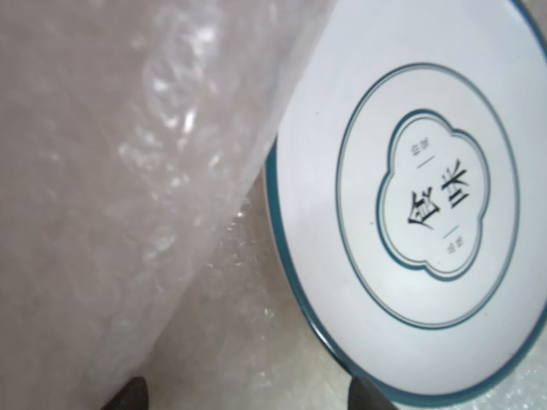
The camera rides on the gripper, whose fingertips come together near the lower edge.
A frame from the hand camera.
The displacement from the fingertips to the round plate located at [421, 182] in the end-effector frame is 3 in right, 2 in up and 3 in forward.
